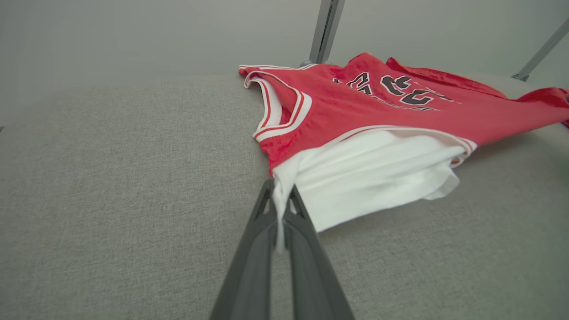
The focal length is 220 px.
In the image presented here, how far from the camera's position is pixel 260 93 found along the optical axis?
0.309 meters

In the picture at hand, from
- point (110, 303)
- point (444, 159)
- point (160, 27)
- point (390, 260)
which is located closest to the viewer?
point (110, 303)

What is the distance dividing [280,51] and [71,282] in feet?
2.187

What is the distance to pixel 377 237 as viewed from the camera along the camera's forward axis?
0.606 ft

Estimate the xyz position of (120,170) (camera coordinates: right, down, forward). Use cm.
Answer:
(-15.4, -0.1, 20.0)

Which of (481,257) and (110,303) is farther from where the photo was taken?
(481,257)

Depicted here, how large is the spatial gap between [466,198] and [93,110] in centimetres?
43.8

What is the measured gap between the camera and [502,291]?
176 millimetres

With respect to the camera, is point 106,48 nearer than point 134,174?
No

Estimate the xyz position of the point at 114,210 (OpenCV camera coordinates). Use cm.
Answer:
(-14.0, 3.3, 17.5)

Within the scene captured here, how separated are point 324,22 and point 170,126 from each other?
572mm

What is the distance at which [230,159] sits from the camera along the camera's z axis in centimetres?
21.9

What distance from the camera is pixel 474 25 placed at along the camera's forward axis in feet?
2.303

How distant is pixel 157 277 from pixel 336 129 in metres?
0.201

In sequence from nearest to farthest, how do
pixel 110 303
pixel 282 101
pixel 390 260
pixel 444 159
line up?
pixel 110 303
pixel 390 260
pixel 444 159
pixel 282 101

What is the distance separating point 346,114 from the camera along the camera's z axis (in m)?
0.244

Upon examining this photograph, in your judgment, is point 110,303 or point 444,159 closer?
point 110,303

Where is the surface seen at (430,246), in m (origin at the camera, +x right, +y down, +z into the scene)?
(0.128, 0.067, 0.187)

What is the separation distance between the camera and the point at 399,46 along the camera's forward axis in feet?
2.321

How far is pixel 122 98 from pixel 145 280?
0.243 meters

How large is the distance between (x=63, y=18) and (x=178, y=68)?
25.5cm

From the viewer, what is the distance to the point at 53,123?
9.36 inches

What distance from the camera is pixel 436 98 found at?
0.303 meters
